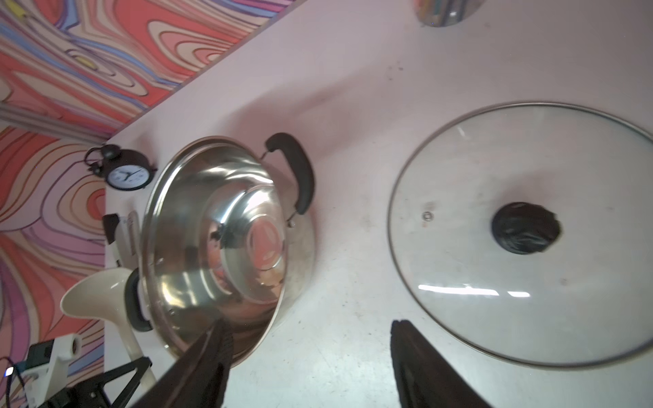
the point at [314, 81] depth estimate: 14.8 inches.
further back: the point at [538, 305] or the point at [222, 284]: The point at [222, 284].
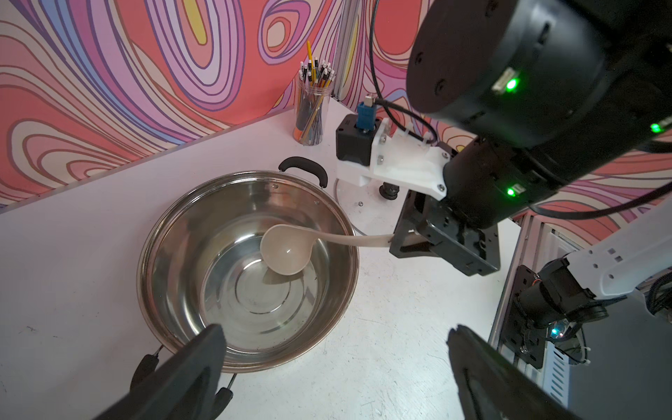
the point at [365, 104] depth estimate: 6.8 inches.
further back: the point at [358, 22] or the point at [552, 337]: The point at [358, 22].
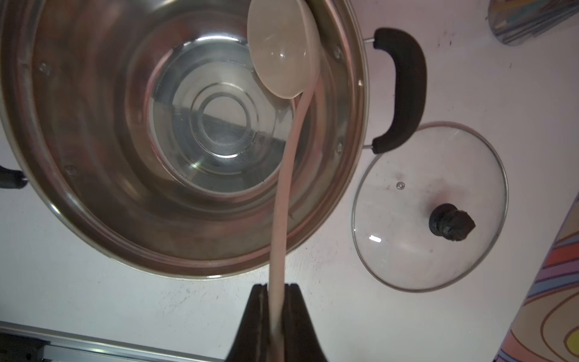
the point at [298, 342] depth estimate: 2.4 inches.
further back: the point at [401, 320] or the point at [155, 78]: The point at [401, 320].
